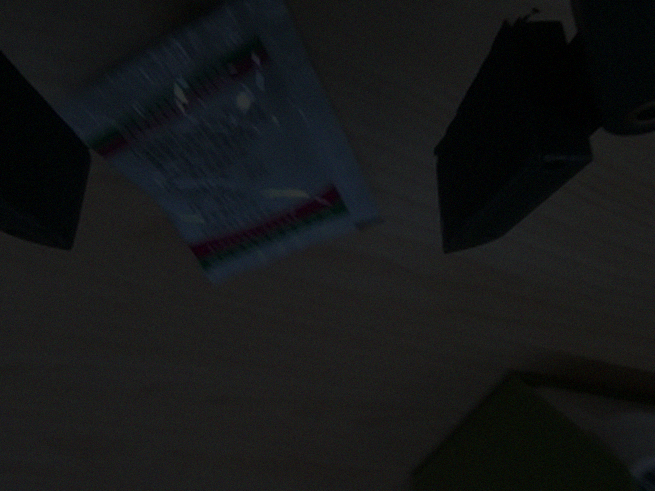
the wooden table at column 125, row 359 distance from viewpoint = 20.3 centimeters
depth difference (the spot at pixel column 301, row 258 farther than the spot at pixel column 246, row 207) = 2.7 centimeters
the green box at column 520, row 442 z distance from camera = 21.7 centimeters
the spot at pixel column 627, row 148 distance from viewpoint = 16.0 centimeters
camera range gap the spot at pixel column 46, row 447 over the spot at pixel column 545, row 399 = 3.3 centimeters
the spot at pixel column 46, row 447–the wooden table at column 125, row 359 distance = 9.8 centimeters
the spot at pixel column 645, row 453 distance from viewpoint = 17.0 centimeters
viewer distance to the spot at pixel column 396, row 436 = 26.9 centimeters
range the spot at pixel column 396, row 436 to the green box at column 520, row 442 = 7.6 centimeters
